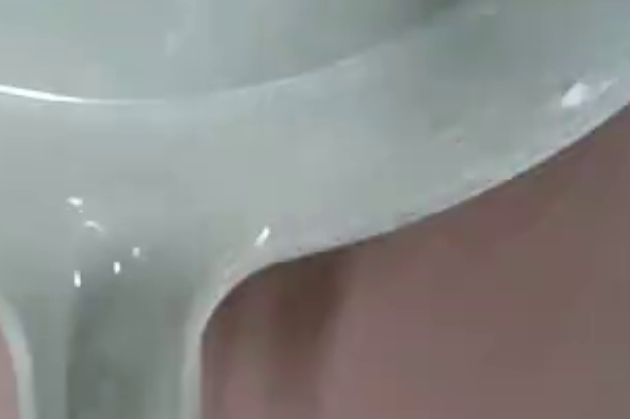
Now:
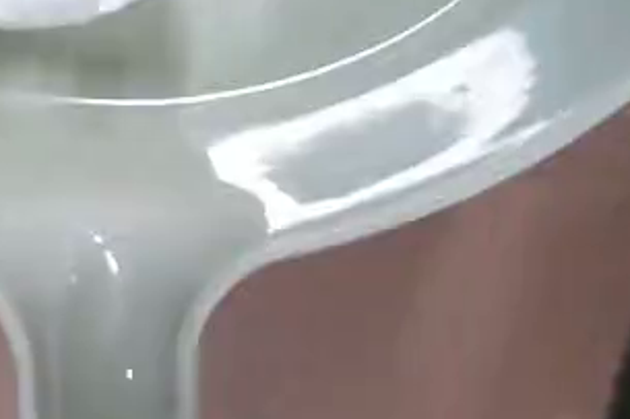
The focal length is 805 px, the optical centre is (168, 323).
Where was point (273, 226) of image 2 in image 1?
moved
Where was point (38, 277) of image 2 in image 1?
moved
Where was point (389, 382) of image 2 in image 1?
out of view
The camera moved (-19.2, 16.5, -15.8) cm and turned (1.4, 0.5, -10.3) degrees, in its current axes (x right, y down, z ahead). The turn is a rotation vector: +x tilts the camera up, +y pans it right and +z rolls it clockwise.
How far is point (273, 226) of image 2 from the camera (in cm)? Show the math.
Same point in image 1: it moved, so can't triangulate
Depth ≈ 13.4 cm
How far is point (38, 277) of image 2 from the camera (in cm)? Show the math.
Same point in image 1: it moved, so can't triangulate
Depth ≈ 13.1 cm
